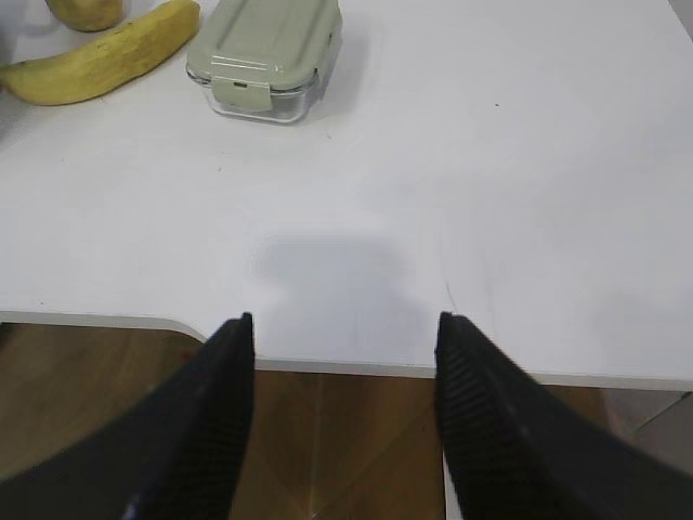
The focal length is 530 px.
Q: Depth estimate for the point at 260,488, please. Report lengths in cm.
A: 102.3 cm
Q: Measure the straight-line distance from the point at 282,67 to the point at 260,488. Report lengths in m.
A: 0.874 m
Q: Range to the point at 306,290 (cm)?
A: 35.8 cm
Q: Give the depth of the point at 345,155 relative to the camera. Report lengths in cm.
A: 43.3 cm
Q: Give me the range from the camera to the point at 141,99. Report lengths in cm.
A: 46.4 cm
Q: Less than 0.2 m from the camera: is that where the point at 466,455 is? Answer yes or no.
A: yes
